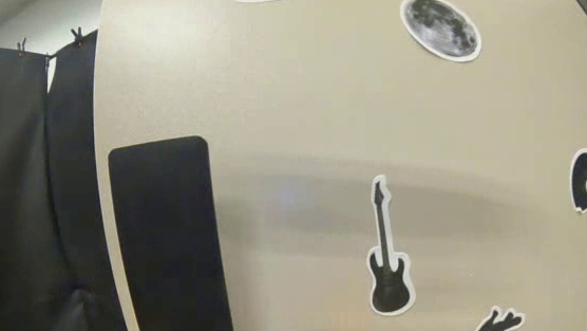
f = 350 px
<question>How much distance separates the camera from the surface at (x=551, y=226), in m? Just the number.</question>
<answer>0.145</answer>
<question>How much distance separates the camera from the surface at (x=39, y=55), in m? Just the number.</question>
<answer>1.003</answer>
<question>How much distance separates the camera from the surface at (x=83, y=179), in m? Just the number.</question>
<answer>0.889</answer>
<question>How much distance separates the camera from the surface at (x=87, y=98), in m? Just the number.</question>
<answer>0.936</answer>
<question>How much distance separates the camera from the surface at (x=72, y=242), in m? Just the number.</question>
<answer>0.865</answer>
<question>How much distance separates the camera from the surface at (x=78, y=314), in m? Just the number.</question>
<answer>0.797</answer>
